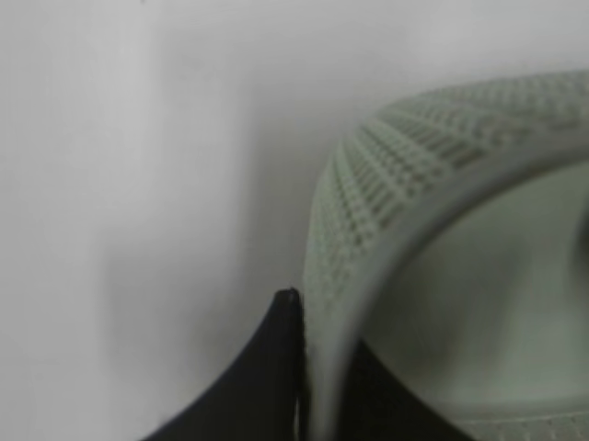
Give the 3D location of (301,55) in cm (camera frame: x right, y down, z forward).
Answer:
(0.2, -4.8, 14.4)

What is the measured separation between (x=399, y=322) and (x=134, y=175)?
10.2 centimetres

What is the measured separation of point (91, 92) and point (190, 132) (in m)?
0.03

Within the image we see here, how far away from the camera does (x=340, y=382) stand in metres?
0.08

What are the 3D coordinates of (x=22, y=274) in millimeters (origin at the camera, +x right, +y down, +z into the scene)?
(-91, 23, 152)

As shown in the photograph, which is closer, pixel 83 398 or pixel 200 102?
pixel 200 102

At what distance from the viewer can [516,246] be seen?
0.15 m

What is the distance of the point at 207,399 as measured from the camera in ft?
0.23

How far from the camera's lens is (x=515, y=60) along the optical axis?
15.4 centimetres

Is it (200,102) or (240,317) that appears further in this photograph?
(240,317)

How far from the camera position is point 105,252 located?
0.505 feet

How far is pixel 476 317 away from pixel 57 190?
0.481 feet

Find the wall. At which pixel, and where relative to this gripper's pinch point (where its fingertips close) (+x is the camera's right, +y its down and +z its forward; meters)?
(120, 119), offset (-0.057, -0.059, 0.023)

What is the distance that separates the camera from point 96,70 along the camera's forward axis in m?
0.14

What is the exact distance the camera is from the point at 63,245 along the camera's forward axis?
15.2 centimetres

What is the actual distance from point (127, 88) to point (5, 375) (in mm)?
111

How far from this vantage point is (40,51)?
0.14 meters
